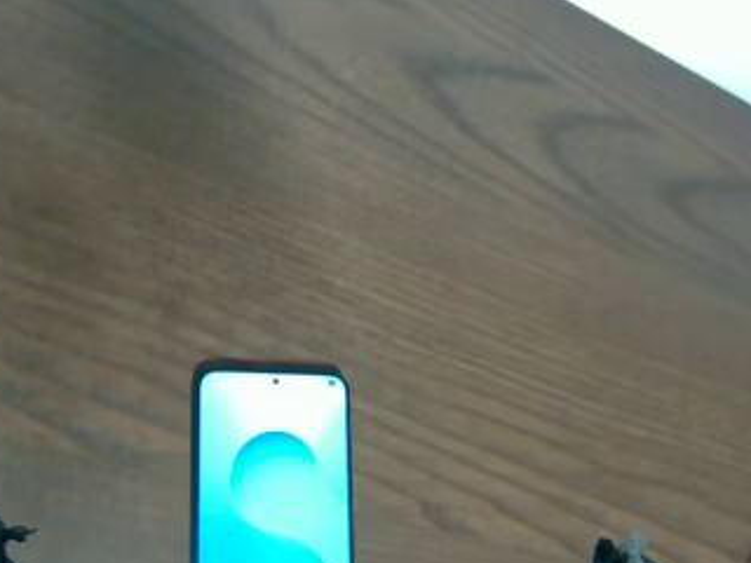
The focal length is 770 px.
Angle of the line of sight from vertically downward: 33 deg
